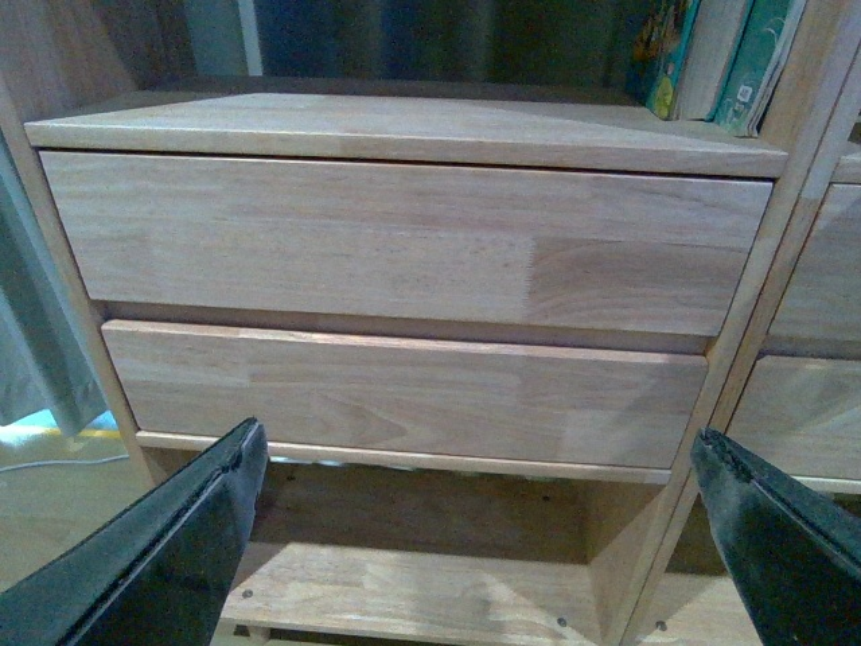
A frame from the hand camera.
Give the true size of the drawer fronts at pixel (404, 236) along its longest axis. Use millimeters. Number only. 551
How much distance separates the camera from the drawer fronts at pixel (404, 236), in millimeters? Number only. 421
